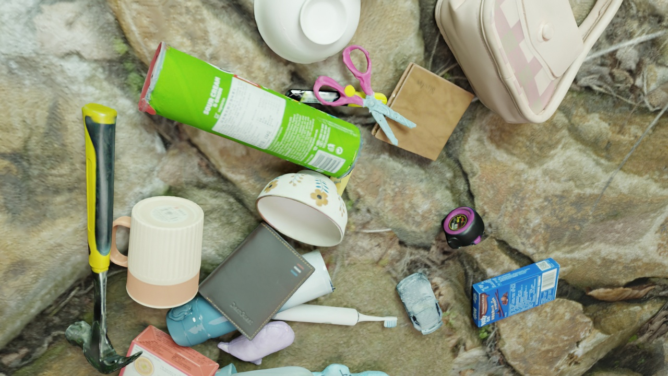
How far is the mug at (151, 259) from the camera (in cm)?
56.4
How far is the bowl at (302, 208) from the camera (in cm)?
58.8
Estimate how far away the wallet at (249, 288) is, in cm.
61.2
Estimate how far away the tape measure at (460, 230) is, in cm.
70.4
